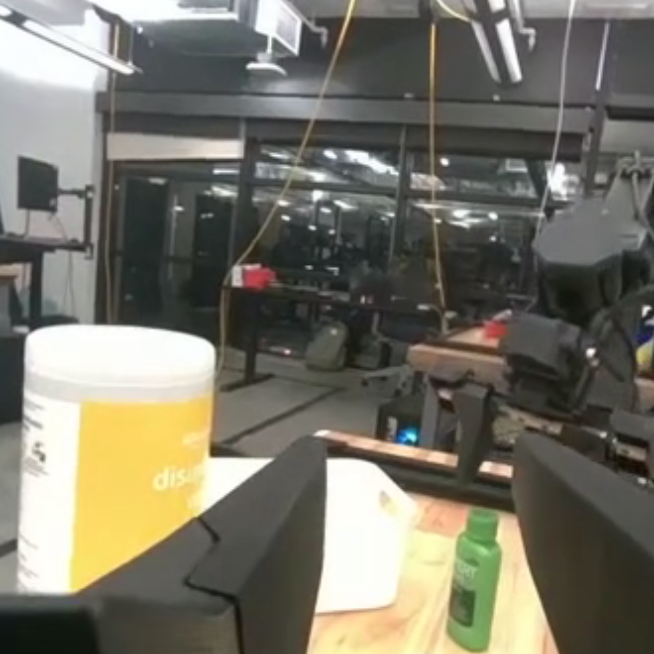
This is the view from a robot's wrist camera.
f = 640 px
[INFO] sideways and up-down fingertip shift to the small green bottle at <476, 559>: right 6.8 cm, down 25.4 cm
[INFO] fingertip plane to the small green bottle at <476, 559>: 29.7 cm
